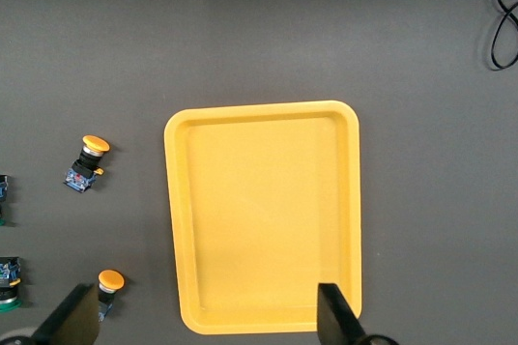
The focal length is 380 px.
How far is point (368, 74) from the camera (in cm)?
51.9
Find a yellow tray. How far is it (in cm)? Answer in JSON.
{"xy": [264, 177], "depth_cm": 54.7}
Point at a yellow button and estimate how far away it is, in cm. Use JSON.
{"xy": [109, 278], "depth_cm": 57.2}
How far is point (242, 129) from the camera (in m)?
0.539
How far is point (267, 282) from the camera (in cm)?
57.1
